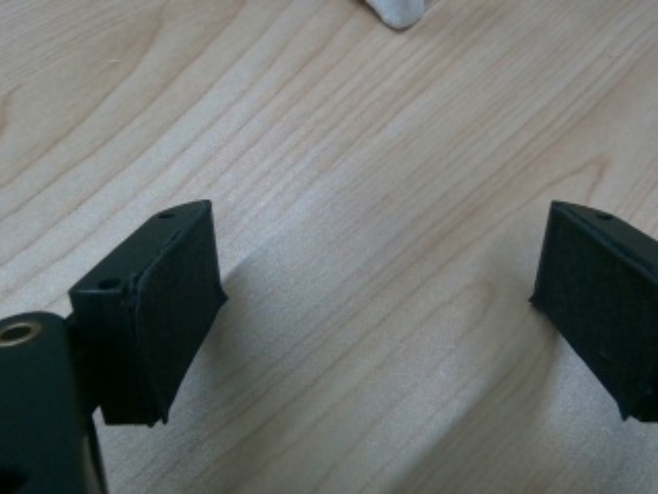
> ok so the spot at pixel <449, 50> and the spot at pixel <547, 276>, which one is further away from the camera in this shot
spot at pixel <449, 50>
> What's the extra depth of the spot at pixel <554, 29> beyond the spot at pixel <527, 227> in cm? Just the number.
3
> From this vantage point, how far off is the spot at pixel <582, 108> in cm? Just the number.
13
